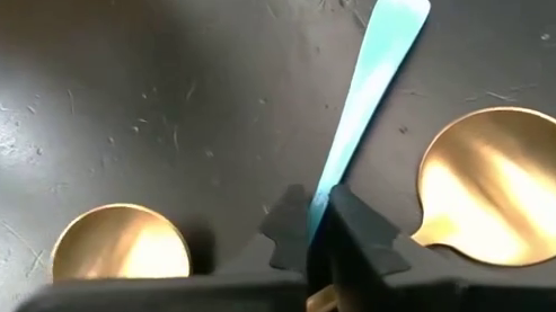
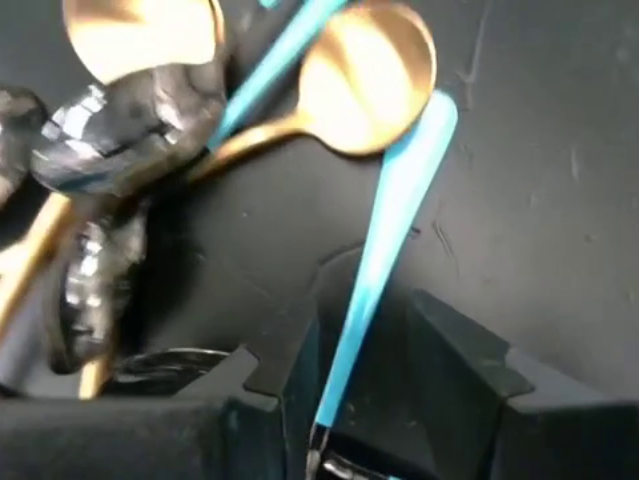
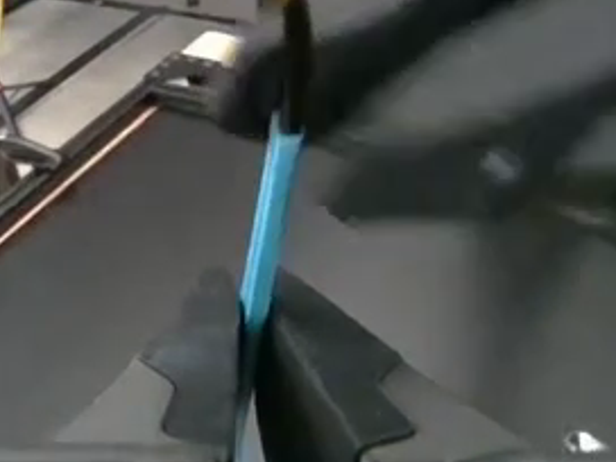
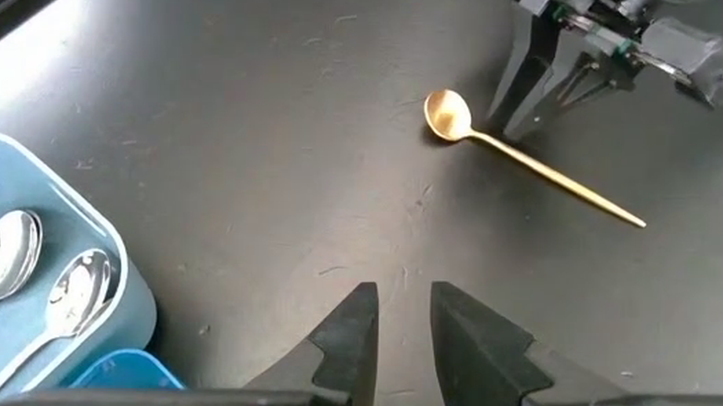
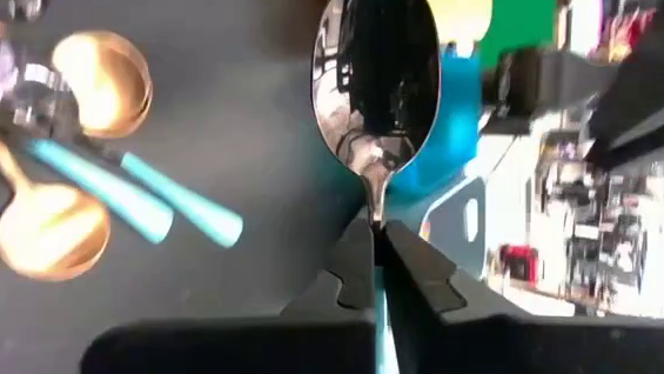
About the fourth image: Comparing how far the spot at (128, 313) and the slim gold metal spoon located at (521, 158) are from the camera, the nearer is the spot at (128, 313).
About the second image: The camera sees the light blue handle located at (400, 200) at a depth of 0.13m.
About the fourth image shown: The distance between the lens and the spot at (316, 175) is 0.32m.
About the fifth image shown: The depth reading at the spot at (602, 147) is 0.14m.
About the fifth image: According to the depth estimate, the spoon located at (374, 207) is 0.11m from the camera.
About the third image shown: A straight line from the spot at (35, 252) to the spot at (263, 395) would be 0.51m long.
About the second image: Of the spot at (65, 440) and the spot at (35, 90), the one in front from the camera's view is the spot at (65, 440).
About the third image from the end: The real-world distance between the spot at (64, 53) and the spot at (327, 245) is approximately 2.58m.
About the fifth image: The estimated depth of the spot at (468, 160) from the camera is 0.46m.
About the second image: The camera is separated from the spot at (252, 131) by 0.13m.
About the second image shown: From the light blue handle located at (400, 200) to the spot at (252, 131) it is 0.05m.
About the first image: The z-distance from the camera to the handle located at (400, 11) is 0.11m.
